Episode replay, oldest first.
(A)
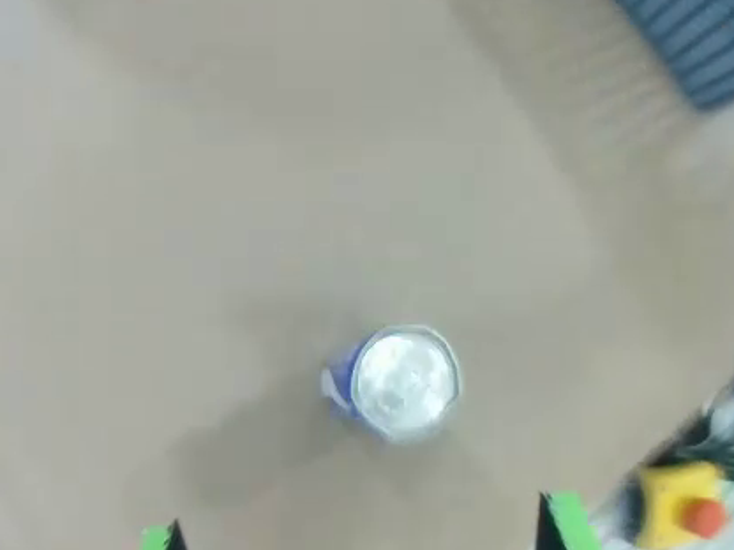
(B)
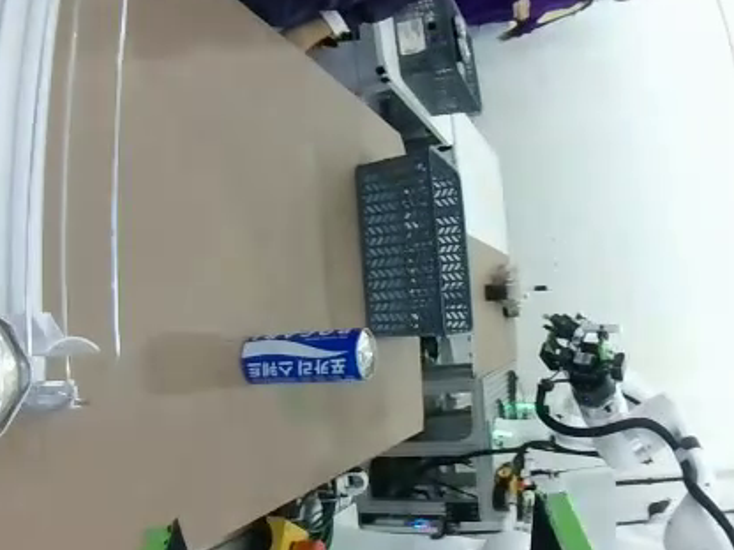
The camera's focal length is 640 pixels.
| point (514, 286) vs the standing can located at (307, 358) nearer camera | The standing can located at (307, 358) |
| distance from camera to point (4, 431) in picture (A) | 36.0 cm |
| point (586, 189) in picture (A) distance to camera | 45.1 cm |
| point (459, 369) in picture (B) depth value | 276.9 cm |
